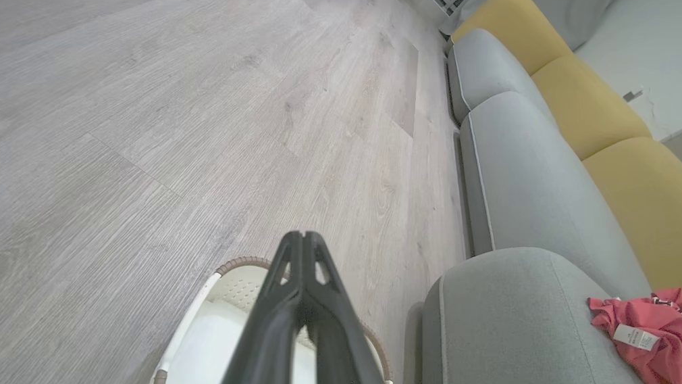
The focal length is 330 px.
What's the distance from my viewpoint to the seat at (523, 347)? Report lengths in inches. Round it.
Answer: 21 inches.
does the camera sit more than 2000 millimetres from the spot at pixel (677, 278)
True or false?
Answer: False
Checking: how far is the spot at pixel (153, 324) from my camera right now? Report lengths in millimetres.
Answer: That's 436 millimetres.
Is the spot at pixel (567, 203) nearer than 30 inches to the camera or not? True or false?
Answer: False
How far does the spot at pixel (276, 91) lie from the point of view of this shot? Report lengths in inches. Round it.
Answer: It's roughly 37 inches from the lens.
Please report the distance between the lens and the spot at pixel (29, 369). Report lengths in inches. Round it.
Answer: Approximately 13 inches.
